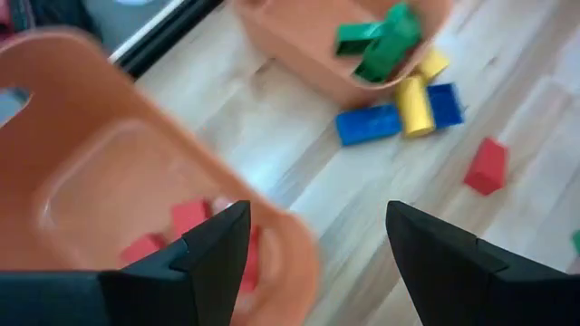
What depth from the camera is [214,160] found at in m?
0.243

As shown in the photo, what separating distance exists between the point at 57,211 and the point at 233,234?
1.015ft

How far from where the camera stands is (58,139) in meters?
0.274

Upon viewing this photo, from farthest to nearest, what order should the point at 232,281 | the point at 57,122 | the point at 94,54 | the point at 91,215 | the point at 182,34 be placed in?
the point at 182,34 > the point at 91,215 > the point at 57,122 > the point at 94,54 > the point at 232,281

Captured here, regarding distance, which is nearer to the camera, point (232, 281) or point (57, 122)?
point (232, 281)

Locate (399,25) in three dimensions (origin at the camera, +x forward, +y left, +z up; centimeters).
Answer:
(28.8, -10.5, 13.8)

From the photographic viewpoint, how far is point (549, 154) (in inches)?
12.98

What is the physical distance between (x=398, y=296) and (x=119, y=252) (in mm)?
281

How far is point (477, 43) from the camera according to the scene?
35.8 centimetres

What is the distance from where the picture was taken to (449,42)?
1.173ft

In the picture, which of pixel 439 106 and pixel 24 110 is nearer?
pixel 24 110

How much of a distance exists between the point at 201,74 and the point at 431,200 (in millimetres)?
292

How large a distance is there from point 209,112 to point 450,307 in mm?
303

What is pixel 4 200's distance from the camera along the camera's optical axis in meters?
0.259

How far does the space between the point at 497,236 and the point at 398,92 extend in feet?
0.610

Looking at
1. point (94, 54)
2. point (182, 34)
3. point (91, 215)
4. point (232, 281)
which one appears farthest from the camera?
point (182, 34)

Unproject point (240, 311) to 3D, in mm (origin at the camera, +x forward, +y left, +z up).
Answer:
(280, 50, -140)

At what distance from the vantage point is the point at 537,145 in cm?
33.2

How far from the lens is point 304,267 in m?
0.207

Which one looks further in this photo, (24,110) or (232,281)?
(24,110)

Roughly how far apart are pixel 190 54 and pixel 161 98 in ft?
0.203

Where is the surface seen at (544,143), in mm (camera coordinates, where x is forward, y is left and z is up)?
(332, -288, 26)

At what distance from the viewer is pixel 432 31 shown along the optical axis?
27.6 cm
